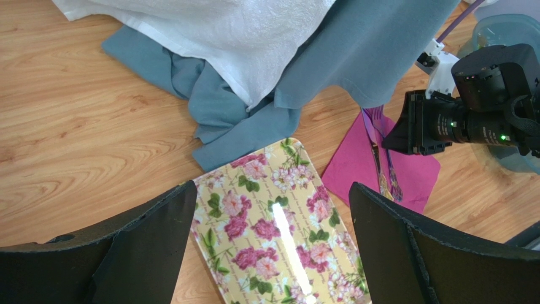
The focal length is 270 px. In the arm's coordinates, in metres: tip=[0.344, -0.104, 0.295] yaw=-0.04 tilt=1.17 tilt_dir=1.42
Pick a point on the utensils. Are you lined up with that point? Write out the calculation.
Utensils: pixel (383, 183)
Where the gripper would land if it went straight down: (226, 218)
Gap right in the picture ≈ 0.282 m
Gap up in the picture ≈ 0.069 m
Picture right, in the arm's axes = (cos(yaw), sin(yaw)) = (cos(-0.04), sin(-0.04)) = (0.999, -0.040)
Picture up, in the arm's axes = (-sin(yaw), cos(yaw)) = (0.040, 0.999)
Move = gap right · picture right + gap up · picture up = 0.282 · (0.999, -0.040) + 0.069 · (0.040, 0.999) = (0.284, 0.058) m
Goal = tip + move = (0.344, -0.104) + (0.284, 0.058) = (0.628, -0.046) m
Distance to move = √(0.284² + 0.058²) = 0.290 m
Lined up (within 0.02 m)? 0.290 ≥ 0.02, so no
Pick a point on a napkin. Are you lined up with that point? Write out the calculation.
Napkin: pixel (355, 167)
Where the gripper would land if it went straight down: (226, 218)
Gap right in the picture ≈ 0.227 m
Gap up in the picture ≈ 0.094 m
Picture right, in the arm's axes = (cos(yaw), sin(yaw)) = (cos(-0.04), sin(-0.04)) = (0.999, -0.040)
Picture up, in the arm's axes = (-sin(yaw), cos(yaw)) = (0.040, 0.999)
Move = gap right · picture right + gap up · picture up = 0.227 · (0.999, -0.040) + 0.094 · (0.040, 0.999) = (0.231, 0.085) m
Goal = tip + move = (0.344, -0.104) + (0.231, 0.085) = (0.575, -0.019) m
Distance to move = √(0.231² + 0.085²) = 0.246 m
Lined up (within 0.02 m)? 0.246 ≥ 0.02, so no
